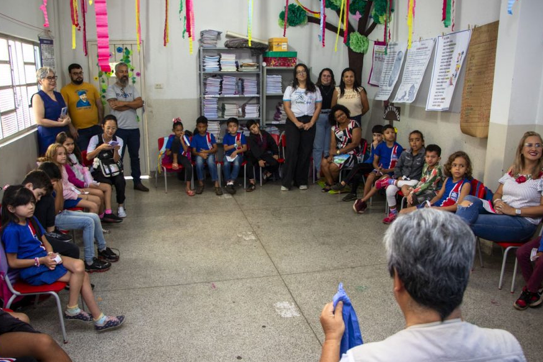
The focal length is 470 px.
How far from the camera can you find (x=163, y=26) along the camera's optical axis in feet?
23.2

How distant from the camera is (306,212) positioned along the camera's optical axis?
5.64 metres

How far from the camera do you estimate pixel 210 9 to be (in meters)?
7.11

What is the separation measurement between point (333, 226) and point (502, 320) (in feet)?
7.12

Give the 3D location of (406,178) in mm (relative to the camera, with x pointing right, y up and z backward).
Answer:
(1496, 24, -5245)

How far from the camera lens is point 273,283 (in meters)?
3.74

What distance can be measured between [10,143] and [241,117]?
3631 millimetres

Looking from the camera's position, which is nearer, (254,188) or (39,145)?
(39,145)

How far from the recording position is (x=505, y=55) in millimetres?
4163

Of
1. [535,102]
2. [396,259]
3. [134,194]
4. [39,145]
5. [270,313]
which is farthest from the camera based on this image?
[134,194]

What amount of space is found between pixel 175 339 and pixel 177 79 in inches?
199

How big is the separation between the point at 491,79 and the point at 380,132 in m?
1.69

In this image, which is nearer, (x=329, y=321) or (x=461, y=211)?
(x=329, y=321)

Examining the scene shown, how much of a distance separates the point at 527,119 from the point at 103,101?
549cm

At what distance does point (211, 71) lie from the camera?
7022mm

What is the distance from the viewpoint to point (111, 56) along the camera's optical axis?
6.88 m

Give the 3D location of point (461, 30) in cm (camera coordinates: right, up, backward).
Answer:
(201, 159, -499)

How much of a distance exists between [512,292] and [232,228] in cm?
269

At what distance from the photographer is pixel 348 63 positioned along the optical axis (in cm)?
754

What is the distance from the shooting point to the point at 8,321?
88.6 inches

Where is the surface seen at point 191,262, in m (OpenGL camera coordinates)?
(-0.70, -0.71, -4.14)

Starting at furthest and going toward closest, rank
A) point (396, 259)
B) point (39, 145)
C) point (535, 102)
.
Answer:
point (39, 145) > point (535, 102) > point (396, 259)

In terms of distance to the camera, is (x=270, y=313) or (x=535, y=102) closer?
(x=270, y=313)
